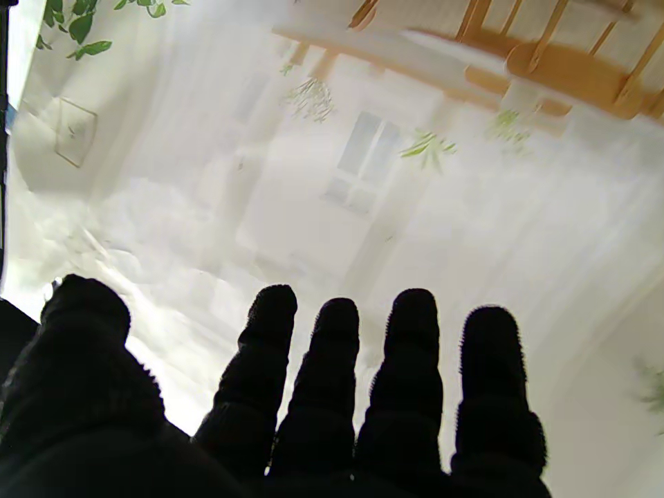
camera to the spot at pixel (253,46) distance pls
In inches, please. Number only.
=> 26.9
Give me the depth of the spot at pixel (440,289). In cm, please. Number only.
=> 62.8
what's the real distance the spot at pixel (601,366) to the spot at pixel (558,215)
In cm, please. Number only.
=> 24.1
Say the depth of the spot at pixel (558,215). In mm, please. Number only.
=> 571
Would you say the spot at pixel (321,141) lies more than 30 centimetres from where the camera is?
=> Yes
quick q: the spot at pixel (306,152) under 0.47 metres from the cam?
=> No
